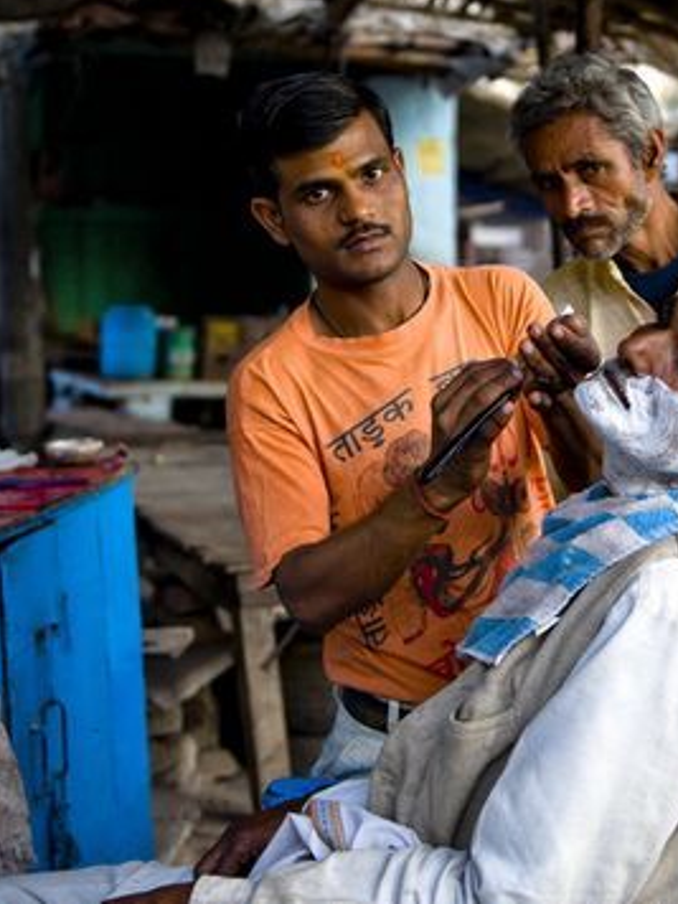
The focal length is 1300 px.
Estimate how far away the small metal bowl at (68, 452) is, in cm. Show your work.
Edges: (41, 451), (106, 450)
Real span ≈ 16.2 cm
Span in the image = sqrt((106 - 41)^2 + (451 - 450)^2) = 65 px
Depth = focal length * real span / span in the image = 1300 * 16.2 / 65 = 324.0 cm
